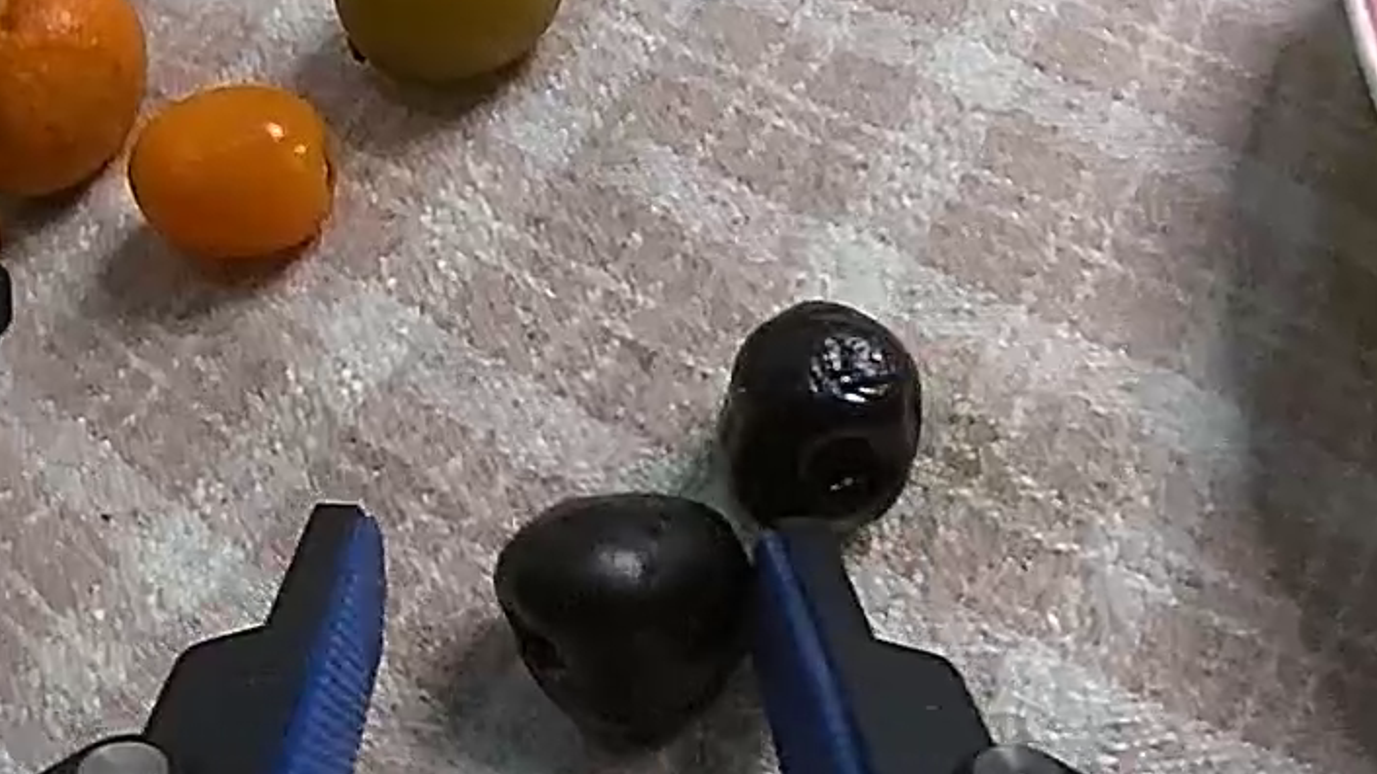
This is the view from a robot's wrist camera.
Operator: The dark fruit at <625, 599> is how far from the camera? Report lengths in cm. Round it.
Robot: roughly 11 centimeters
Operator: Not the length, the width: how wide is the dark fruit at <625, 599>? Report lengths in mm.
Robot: roughly 25 millimeters
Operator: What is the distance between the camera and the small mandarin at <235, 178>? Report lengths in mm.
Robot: roughly 153 millimeters
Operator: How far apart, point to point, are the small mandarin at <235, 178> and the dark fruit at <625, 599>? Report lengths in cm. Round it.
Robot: roughly 8 centimeters
